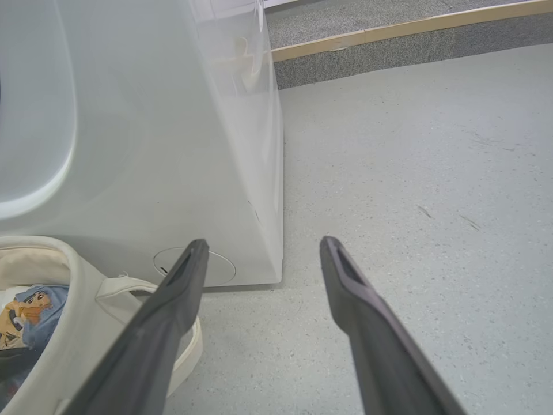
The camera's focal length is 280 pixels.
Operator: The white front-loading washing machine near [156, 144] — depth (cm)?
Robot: around 22.1 centimeters
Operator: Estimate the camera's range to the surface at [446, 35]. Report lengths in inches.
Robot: around 30.2 inches
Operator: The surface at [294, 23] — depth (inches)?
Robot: around 32.9 inches
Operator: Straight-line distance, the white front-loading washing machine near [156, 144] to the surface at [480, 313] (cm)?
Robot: around 43.2 centimeters
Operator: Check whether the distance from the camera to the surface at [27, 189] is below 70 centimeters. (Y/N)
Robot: Y
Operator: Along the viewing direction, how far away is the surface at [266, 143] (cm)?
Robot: around 38.5 centimeters
